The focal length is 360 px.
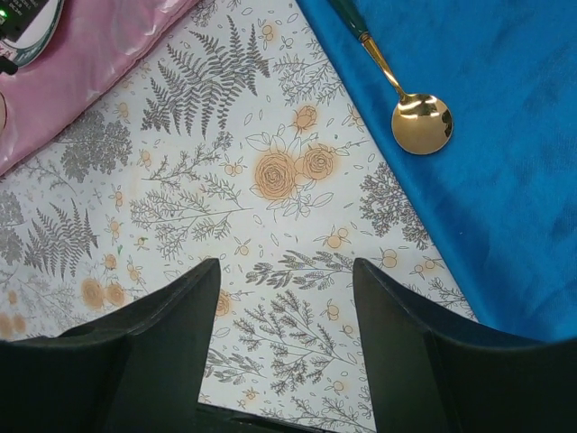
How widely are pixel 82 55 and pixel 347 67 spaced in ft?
0.96

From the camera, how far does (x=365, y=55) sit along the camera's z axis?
0.27 m

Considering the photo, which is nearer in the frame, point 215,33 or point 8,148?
point 215,33

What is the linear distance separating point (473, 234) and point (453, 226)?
15 millimetres

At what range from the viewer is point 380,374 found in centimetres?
10.5

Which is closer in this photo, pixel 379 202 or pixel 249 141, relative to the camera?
pixel 379 202

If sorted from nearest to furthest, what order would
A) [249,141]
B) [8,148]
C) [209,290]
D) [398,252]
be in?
[209,290], [398,252], [249,141], [8,148]

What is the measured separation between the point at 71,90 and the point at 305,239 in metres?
0.31

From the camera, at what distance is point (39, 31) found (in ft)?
1.31

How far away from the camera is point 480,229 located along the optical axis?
249mm

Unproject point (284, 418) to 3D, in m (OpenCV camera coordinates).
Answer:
(-0.004, 0.191, 0.340)

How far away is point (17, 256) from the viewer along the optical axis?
1.612 ft

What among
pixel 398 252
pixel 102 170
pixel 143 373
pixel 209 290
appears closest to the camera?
pixel 143 373

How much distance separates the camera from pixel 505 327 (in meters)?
0.25

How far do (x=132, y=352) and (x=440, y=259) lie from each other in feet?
0.81

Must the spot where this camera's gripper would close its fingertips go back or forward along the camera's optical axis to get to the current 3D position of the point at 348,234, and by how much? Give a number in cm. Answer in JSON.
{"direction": "forward", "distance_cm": 14.4}

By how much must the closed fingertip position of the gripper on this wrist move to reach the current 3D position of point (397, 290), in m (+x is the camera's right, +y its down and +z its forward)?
(0.034, 0.002, -0.043)

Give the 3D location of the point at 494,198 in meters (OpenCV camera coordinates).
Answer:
(0.143, -0.015, 0.244)

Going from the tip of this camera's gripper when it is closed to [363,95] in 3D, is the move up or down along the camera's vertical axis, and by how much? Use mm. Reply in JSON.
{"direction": "up", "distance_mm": 114}

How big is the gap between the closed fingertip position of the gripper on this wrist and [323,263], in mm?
160

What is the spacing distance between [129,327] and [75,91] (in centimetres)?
40.2

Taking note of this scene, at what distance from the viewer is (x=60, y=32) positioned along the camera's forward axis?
1.274ft

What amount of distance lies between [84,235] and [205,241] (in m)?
0.18

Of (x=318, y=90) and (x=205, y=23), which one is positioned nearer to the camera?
(x=318, y=90)

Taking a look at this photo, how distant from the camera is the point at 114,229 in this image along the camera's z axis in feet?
1.33

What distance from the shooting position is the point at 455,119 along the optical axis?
0.25m

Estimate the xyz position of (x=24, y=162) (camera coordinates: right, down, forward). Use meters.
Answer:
(-0.347, -0.076, 0.460)
